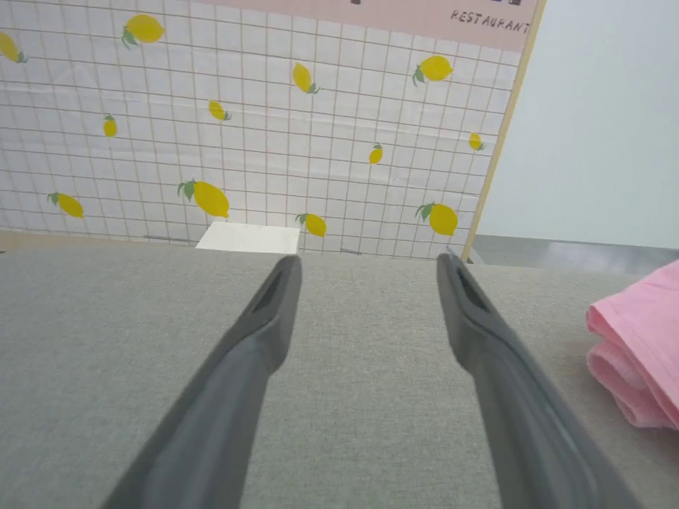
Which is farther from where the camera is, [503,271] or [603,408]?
[503,271]

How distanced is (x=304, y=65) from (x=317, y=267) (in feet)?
1.751

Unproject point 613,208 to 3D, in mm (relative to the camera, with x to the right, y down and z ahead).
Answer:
(898, -152, 1078)

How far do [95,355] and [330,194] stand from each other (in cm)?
66.9

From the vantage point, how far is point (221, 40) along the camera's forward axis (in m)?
0.681

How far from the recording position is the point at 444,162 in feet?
2.716

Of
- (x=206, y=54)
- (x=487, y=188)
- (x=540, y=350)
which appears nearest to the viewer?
(x=540, y=350)

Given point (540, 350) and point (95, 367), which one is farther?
point (540, 350)

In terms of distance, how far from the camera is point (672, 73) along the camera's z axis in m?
0.863

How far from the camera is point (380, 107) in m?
0.759

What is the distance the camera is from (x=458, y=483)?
189 millimetres

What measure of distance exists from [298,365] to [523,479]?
0.202 meters

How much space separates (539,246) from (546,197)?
183mm

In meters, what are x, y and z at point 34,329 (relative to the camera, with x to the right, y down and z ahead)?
(-0.235, 0.058, 0.270)

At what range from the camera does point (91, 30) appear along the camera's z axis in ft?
2.169

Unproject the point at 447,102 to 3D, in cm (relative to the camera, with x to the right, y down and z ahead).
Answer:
(24.1, -34.4, 75.6)

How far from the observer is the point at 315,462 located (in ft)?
0.639

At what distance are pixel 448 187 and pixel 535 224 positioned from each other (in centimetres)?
44.3

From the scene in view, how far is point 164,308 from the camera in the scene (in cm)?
29.7

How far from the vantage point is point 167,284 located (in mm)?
326

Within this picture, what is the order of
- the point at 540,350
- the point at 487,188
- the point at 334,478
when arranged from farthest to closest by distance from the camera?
the point at 487,188
the point at 540,350
the point at 334,478

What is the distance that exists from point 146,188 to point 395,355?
803 mm

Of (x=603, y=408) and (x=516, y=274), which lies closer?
(x=603, y=408)
